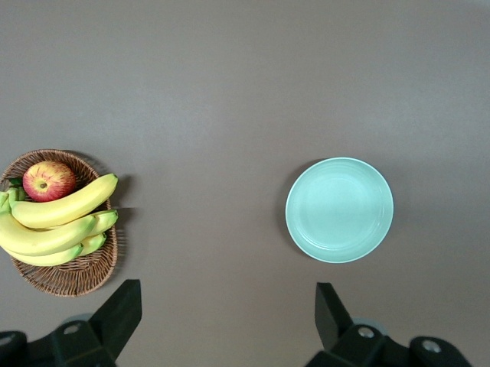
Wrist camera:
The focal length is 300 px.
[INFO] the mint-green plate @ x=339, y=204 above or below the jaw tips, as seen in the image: Above.
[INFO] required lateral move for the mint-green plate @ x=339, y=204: Right.
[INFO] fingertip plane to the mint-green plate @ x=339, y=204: 40 cm.
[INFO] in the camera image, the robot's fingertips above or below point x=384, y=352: Above.
